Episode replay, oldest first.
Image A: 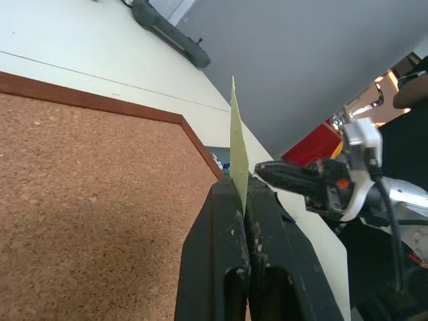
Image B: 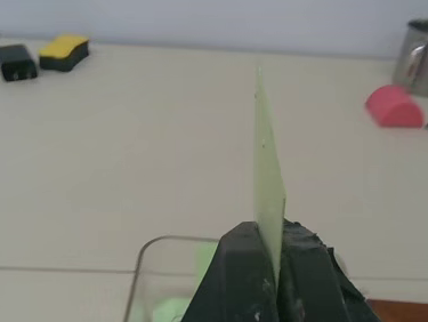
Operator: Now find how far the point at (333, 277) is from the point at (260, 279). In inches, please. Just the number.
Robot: 0.5
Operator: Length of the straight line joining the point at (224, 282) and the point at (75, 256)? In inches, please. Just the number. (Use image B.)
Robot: 9.2
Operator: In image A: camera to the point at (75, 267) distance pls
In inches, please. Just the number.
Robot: 4.8
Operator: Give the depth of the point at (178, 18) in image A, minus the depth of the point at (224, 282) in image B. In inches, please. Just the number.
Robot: 23.8
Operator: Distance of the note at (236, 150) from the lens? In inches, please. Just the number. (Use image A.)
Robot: 3.4
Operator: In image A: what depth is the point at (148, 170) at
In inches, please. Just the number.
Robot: 8.3
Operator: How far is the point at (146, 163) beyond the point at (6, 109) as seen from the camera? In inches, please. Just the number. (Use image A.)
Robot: 2.6
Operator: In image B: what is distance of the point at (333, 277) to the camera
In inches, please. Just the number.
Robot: 2.7
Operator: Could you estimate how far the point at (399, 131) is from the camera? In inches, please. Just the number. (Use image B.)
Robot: 17.7
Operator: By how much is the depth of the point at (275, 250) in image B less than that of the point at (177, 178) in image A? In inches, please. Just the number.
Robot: 6.3
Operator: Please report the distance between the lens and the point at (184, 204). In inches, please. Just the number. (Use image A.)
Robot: 8.5
